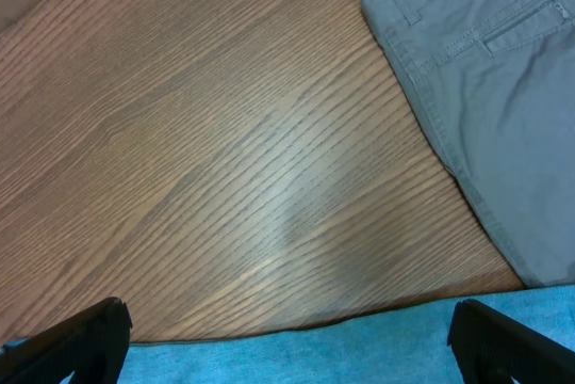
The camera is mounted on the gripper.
Would the horizontal pixel coordinate of the centre be larger than that of the denim at [513, 67]?
=> No.
Suppose a sheet of paper hides the photo's left half. Would most of the denim at [513, 67] be hidden?
=> No.
The back pocket at [546, 15] would vanish from the frame earliest under a pan in which direction, right or left?
=> Left.
